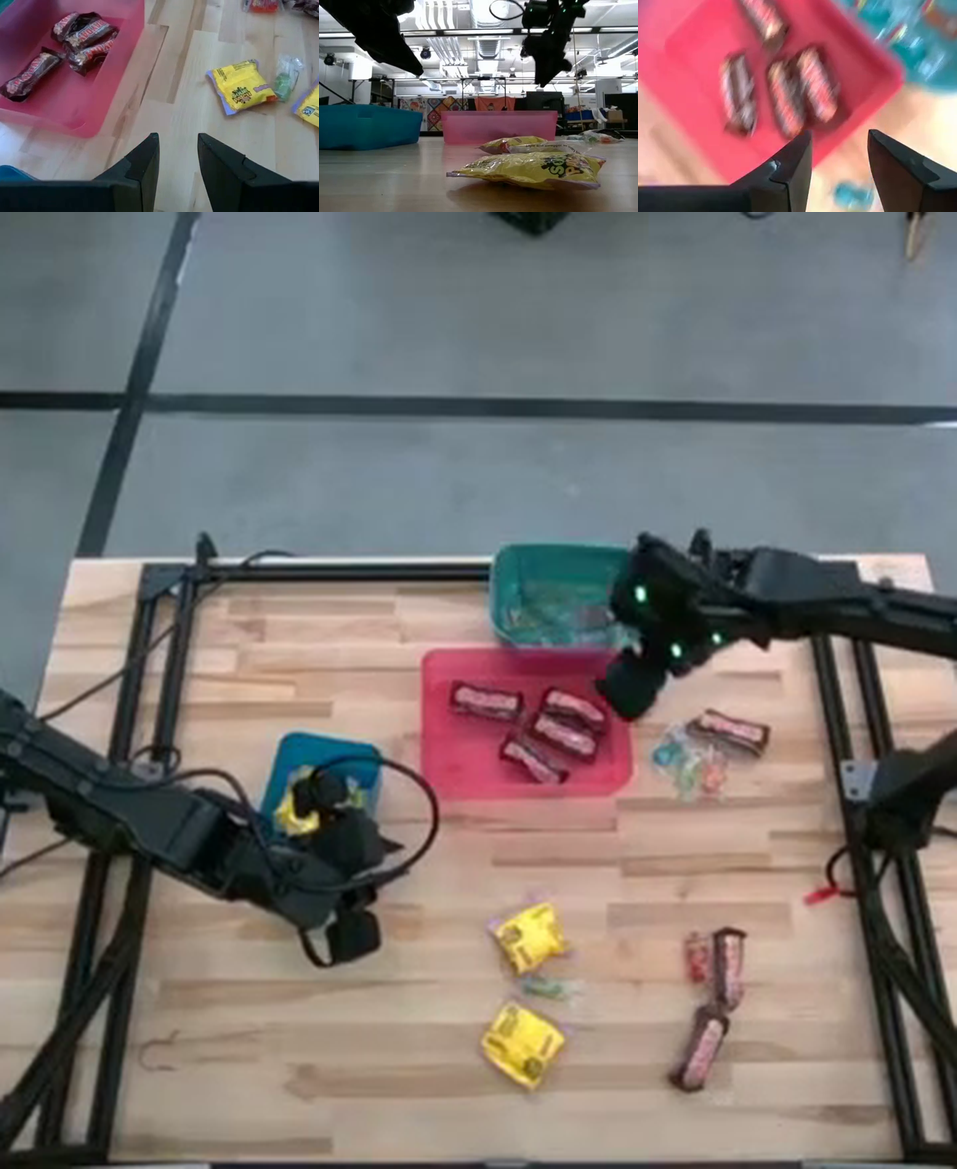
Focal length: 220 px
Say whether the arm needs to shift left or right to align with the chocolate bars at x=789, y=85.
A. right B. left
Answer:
B
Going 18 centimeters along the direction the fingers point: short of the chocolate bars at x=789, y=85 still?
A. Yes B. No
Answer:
B
